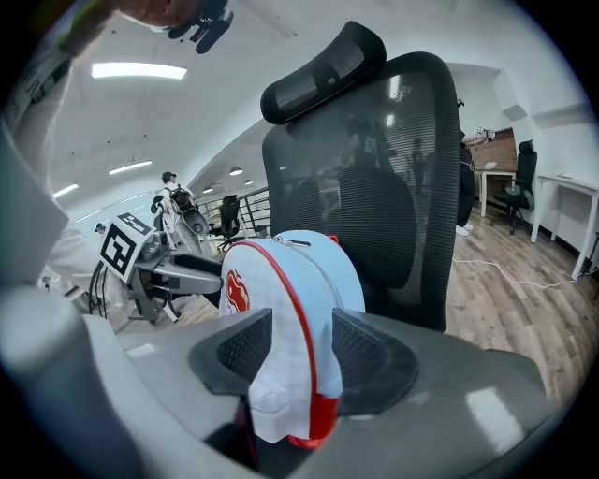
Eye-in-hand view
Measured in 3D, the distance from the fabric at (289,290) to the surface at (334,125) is 33.1cm.
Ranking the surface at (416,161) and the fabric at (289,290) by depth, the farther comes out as the surface at (416,161).
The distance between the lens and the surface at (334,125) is 25.2cm.
